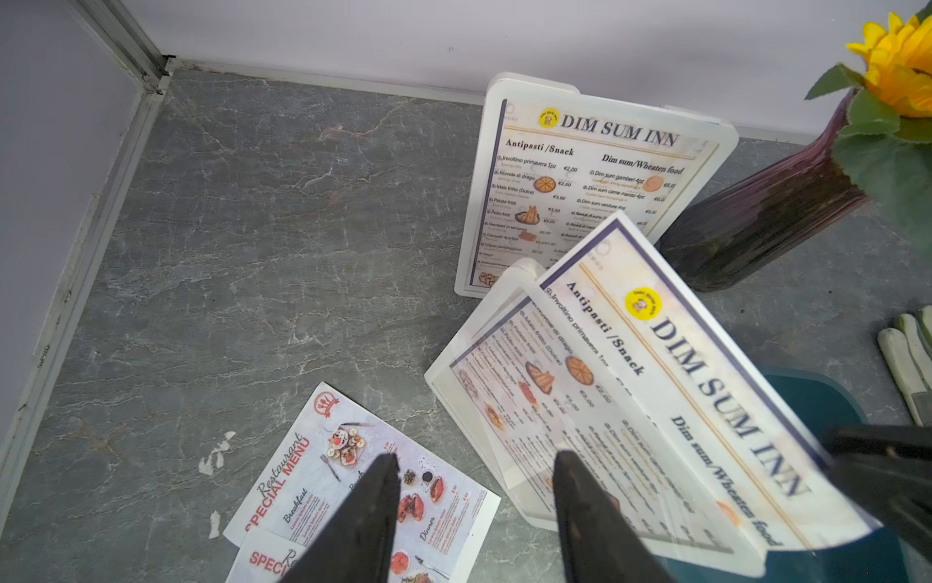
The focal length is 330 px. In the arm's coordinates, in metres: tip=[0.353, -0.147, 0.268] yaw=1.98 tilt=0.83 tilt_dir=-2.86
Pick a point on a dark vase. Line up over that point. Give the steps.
Dark vase: at (756, 222)
Spot straight below the gripper: (434, 433)
Offset right in the image ~ 0.304 m
Offset up in the image ~ 0.182 m
Image right, in the arm's axes = (cos(yaw), sin(yaw)) = (cos(1.98), sin(1.98)) = (-0.398, 0.917)
Image up, in the arm's axes = (-sin(yaw), cos(yaw)) = (-0.917, -0.398)
Move = offset right * image right + offset up * image up = 0.304 * (-0.398, 0.917) + 0.182 * (-0.917, -0.398) = (-0.288, 0.206) m
Goal = tip + move = (0.353, -0.147) + (-0.288, 0.206) = (0.065, 0.059) m
Length of the move = sqrt((-0.288)**2 + 0.206**2) = 0.354 m
Lined up before moving (within 0.02 m)? 0.354 >= 0.02, so no
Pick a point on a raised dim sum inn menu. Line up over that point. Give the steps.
Raised dim sum inn menu: at (706, 388)
Spot straight below the gripper: (434, 433)
Offset right in the image ~ 0.098 m
Offset up in the image ~ 0.024 m
Image right, in the arm's axes = (cos(yaw), sin(yaw)) = (cos(1.98), sin(1.98)) = (-0.398, 0.917)
Image up, in the arm's axes = (-sin(yaw), cos(yaw)) = (-0.917, -0.398)
Move = offset right * image right + offset up * image up = 0.098 * (-0.398, 0.917) + 0.024 * (-0.917, -0.398) = (-0.061, 0.080) m
Goal = tip + move = (0.353, -0.147) + (-0.061, 0.080) = (0.292, -0.067) m
Length of the move = sqrt((-0.061)**2 + 0.080**2) = 0.101 m
Lined up before moving (within 0.02 m)? 0.101 >= 0.02, so no
